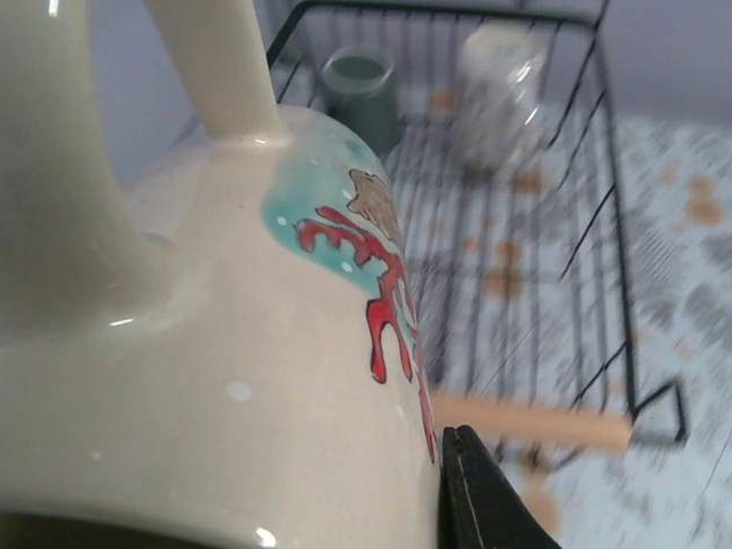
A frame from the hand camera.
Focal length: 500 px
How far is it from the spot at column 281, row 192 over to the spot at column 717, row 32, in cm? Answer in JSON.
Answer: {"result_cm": 69.1}
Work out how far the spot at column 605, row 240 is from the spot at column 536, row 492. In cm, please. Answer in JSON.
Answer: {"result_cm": 27.3}
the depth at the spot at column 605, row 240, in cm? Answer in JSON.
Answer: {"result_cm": 50.7}
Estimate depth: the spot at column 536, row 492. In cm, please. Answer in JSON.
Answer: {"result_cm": 37.9}
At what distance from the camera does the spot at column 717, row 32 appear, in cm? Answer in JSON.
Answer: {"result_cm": 55.4}
